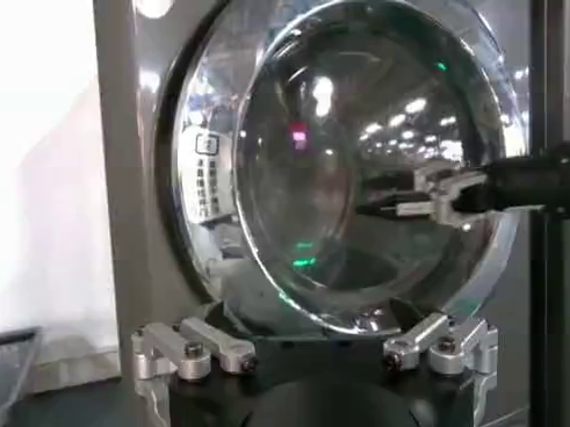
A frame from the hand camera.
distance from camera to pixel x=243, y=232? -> 427 millimetres
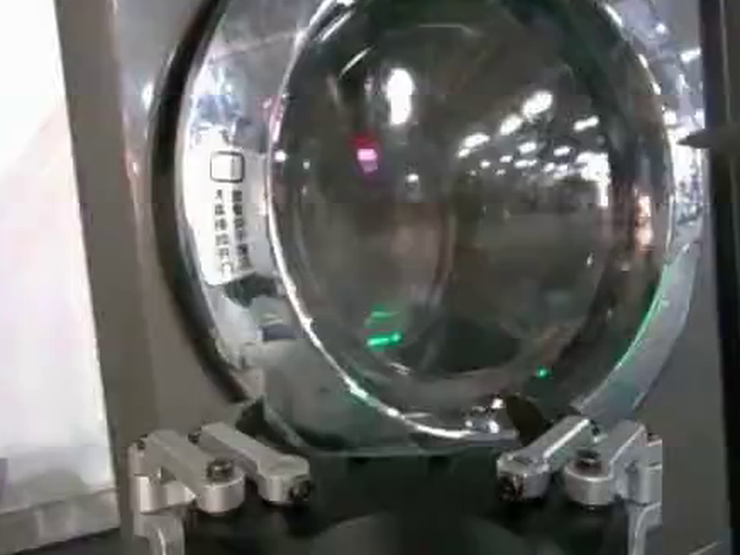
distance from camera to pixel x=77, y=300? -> 1124 millimetres
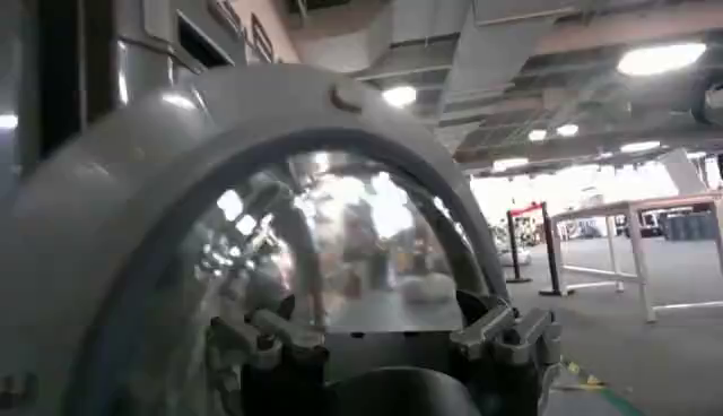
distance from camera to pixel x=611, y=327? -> 2552 millimetres
